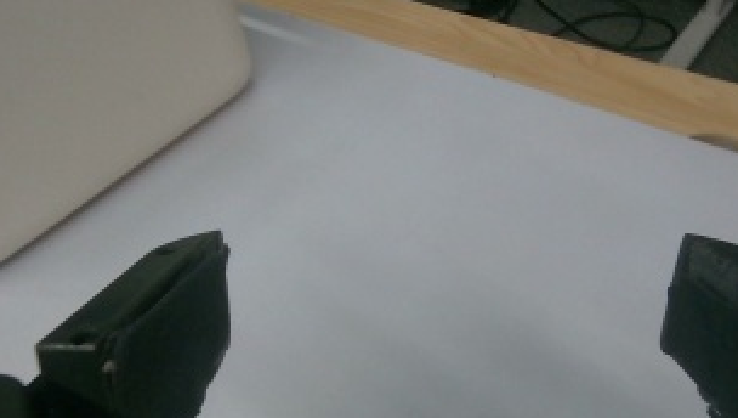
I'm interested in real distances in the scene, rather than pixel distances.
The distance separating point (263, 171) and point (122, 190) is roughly 0.092 metres.
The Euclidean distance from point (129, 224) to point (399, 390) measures 0.196 metres.
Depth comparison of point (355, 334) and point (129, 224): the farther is point (129, 224).
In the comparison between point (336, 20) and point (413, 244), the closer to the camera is point (413, 244).
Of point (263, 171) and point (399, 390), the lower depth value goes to point (399, 390).
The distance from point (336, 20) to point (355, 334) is 0.344 metres.
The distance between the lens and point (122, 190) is 0.345 metres.
